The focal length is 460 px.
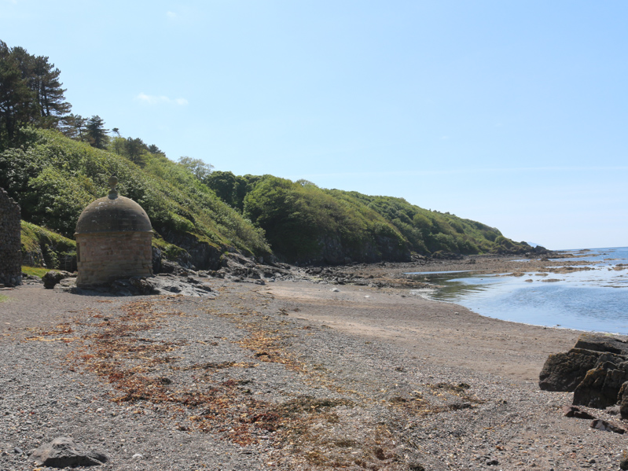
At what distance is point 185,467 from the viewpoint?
5246mm

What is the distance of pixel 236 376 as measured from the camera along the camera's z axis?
8915 mm

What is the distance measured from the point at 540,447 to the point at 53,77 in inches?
3126

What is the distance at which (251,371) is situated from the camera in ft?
30.7

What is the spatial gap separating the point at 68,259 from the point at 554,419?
108 ft

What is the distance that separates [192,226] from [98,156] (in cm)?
1528

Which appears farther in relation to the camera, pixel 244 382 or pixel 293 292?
pixel 293 292

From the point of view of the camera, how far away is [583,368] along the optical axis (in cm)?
930

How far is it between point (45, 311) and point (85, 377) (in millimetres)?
9072

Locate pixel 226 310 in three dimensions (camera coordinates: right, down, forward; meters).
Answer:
(-3.77, 3.21, 19.83)

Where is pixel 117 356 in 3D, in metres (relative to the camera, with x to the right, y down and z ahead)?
(-4.23, 2.61, 9.83)

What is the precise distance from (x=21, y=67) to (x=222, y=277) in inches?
1901

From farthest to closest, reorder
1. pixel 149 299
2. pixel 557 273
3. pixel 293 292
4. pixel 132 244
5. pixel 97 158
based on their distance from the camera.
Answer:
pixel 557 273 → pixel 97 158 → pixel 293 292 → pixel 132 244 → pixel 149 299

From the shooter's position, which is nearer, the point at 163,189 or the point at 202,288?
the point at 202,288

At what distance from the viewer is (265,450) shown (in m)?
5.86

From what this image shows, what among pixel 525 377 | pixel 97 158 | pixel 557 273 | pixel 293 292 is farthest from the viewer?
pixel 557 273

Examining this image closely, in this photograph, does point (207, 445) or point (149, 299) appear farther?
point (149, 299)

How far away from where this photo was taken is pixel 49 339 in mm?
11007

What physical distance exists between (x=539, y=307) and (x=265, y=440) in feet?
98.1

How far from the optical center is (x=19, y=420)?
235 inches

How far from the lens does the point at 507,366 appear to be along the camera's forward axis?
41.0ft

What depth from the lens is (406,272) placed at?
7173 cm

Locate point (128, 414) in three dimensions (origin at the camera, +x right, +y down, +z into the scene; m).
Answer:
(-2.69, 2.59, 6.63)
